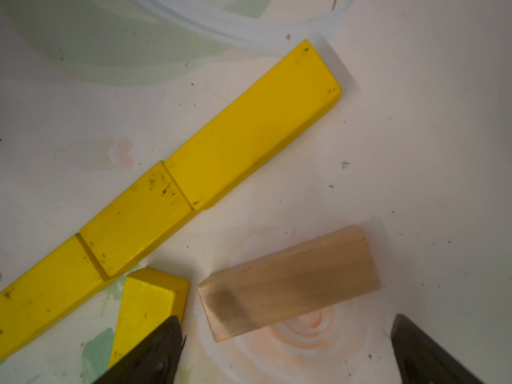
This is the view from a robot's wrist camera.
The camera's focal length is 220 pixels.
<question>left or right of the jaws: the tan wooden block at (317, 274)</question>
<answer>Right.</answer>
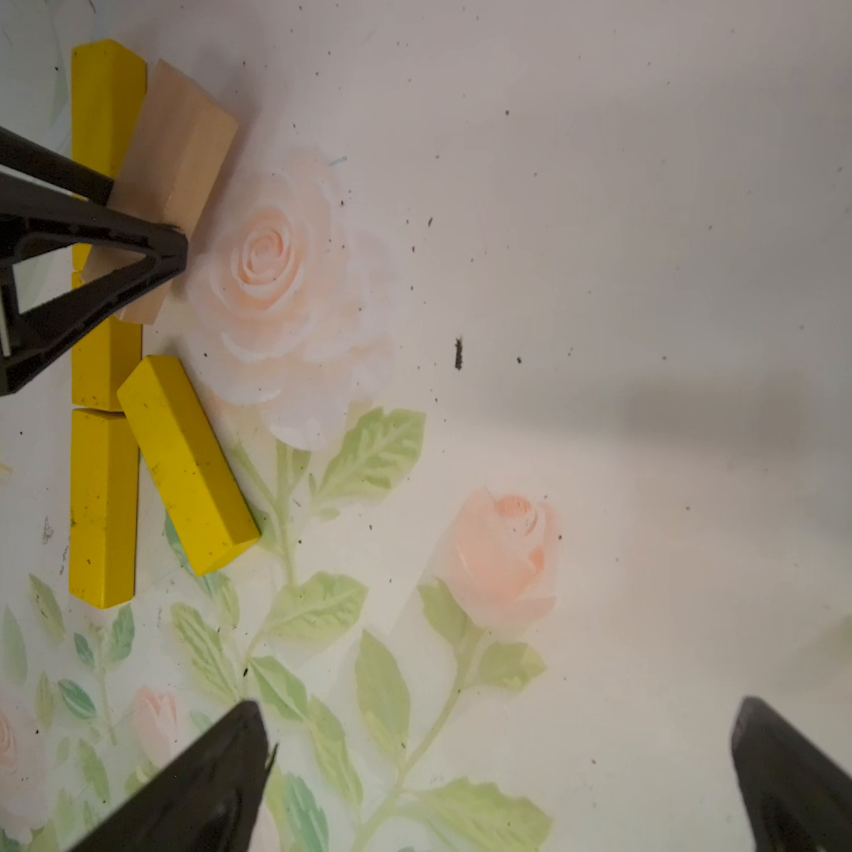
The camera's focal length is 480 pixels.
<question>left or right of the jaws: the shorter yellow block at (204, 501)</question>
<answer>Left.</answer>
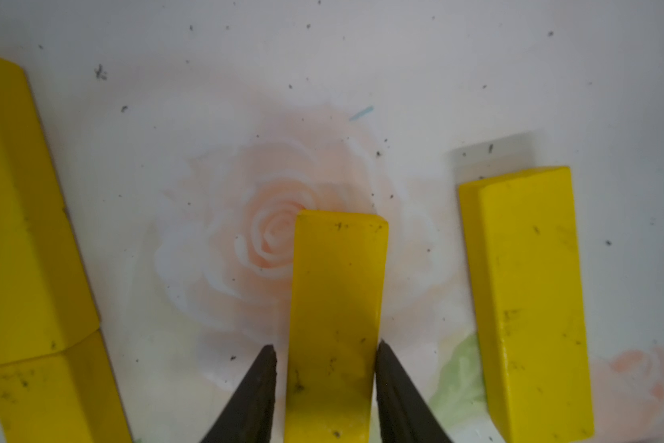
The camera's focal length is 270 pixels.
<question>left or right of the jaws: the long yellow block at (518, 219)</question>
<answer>Right.</answer>
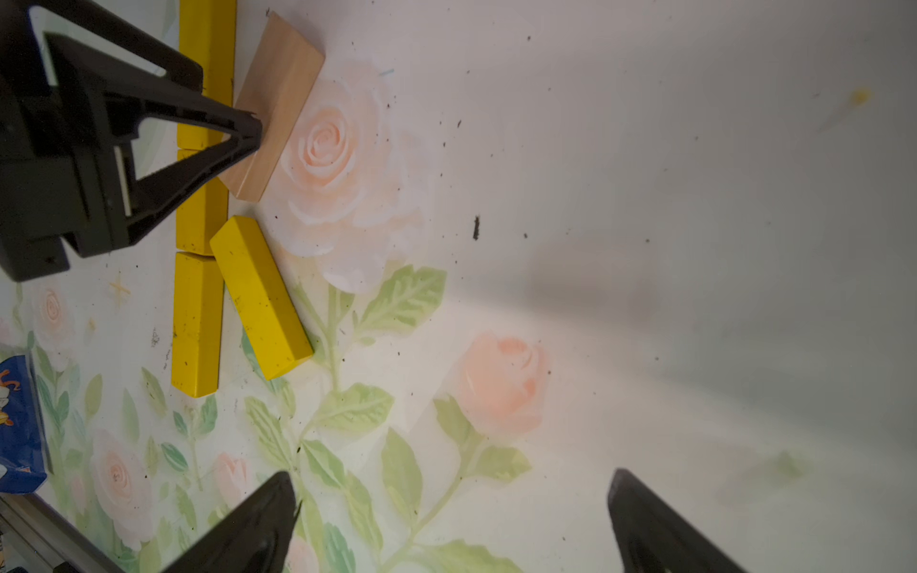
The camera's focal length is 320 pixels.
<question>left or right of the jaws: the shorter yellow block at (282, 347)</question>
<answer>Left.</answer>
